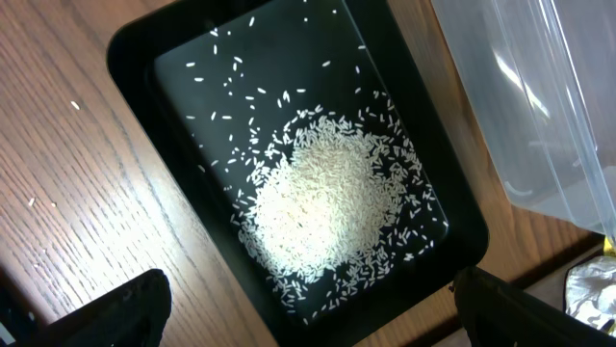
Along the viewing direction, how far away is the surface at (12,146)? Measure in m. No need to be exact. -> That's 0.22 metres.
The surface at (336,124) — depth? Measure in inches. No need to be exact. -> The depth is 10 inches.
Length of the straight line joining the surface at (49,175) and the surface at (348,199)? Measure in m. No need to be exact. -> About 0.23 metres.
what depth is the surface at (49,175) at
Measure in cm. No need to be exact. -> Its depth is about 23 centimetres.
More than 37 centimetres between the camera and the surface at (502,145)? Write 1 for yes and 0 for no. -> 0
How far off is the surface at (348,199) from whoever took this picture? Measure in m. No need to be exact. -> Approximately 0.26 metres.
